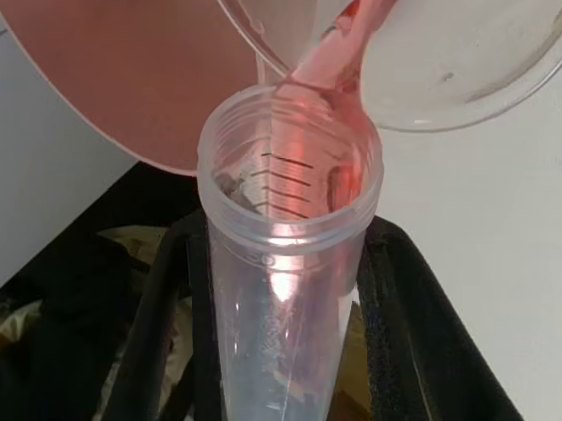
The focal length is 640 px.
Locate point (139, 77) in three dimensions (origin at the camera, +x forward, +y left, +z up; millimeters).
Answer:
(293, 65, 60)

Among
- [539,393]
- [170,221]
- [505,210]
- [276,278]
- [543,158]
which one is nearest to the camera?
[276,278]

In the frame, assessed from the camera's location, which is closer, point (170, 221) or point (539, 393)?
point (539, 393)

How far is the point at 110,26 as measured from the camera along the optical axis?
0.29 m

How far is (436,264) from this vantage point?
13.42 inches

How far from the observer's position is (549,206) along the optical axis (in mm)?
270

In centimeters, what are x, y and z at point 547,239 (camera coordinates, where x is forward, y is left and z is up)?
(28.2, -11.3, -1.3)

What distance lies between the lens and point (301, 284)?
0.384 feet

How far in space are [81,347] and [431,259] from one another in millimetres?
721

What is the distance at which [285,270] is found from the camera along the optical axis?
0.11m

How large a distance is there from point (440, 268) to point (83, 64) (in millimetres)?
204

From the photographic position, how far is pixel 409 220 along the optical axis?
329 millimetres

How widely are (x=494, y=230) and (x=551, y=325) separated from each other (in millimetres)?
60

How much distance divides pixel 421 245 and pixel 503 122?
0.316 ft

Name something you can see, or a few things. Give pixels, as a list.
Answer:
- beaker [497,14]

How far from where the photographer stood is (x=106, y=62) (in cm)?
29.2

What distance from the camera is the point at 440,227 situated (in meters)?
0.32

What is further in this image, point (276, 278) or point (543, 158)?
point (543, 158)
